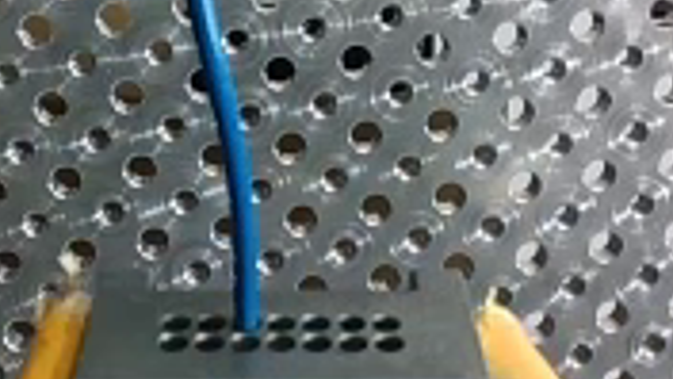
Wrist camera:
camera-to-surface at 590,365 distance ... 12.7 in
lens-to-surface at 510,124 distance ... 12.1 in
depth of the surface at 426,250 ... 12.3 in
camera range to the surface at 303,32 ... 11.6 in
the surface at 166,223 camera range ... 11.9 in
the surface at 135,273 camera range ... 12.0 in
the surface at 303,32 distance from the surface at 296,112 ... 0.8 in
